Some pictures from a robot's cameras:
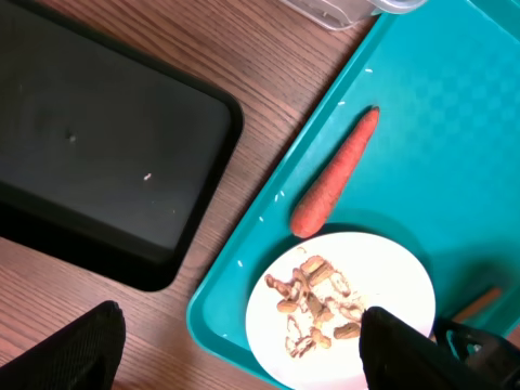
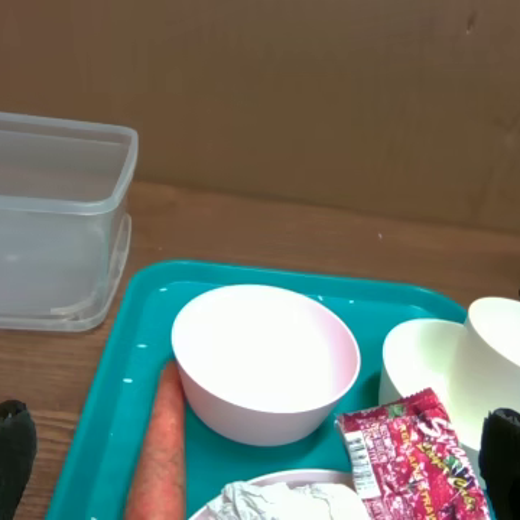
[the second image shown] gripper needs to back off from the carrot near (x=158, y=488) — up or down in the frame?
Up

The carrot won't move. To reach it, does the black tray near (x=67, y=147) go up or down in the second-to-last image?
Down

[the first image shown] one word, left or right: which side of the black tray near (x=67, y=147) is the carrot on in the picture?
Right

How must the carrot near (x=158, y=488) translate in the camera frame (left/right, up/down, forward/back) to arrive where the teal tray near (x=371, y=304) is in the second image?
Right by 15.4 centimeters, up by 7.1 centimeters, forward by 21.3 centimeters

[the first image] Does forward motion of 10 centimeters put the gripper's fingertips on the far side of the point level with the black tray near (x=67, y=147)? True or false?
False

